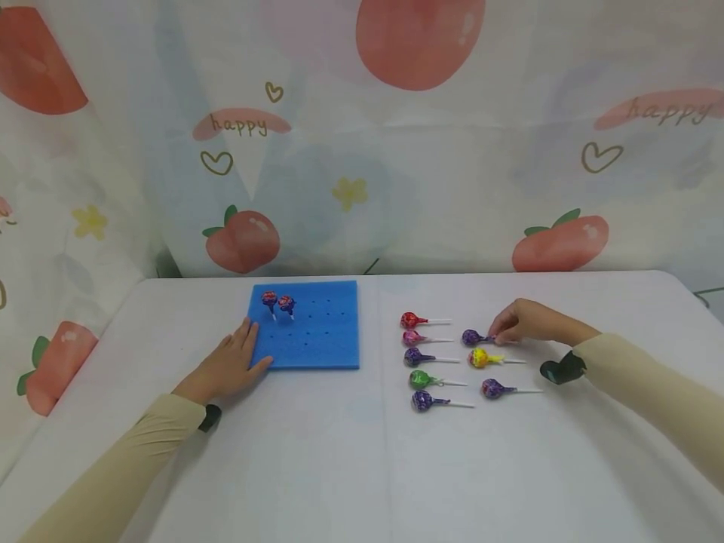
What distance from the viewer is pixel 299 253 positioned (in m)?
0.765

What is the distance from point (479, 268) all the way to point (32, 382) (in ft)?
2.467

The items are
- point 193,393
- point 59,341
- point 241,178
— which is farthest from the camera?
point 241,178

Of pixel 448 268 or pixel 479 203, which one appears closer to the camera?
pixel 479 203

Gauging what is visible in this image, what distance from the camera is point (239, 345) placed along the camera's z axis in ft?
1.764

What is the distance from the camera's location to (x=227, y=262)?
73.8cm

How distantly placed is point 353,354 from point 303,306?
0.416ft

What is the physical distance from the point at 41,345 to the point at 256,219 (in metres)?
0.409

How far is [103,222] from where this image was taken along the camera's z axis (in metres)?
0.616

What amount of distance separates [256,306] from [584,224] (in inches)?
22.73

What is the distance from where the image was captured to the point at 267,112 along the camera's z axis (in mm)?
552

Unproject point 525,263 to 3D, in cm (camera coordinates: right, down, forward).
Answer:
(30.0, -1.6, 70.8)

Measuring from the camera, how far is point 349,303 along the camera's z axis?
63.1 centimetres

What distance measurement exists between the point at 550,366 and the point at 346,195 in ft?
1.343

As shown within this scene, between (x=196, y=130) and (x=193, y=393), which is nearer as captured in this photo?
(x=193, y=393)

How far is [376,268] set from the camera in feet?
2.507

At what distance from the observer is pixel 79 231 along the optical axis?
57.2 centimetres

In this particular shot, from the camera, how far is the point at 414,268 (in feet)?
2.495

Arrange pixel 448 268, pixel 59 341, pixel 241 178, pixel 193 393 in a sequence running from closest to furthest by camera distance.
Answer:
pixel 193 393, pixel 59 341, pixel 241 178, pixel 448 268

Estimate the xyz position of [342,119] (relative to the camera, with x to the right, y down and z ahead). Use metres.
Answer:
(-0.030, -0.251, 0.541)

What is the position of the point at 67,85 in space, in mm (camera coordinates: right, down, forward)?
(-464, -327, 532)

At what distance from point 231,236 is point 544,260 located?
598mm

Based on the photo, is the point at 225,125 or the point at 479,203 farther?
the point at 479,203
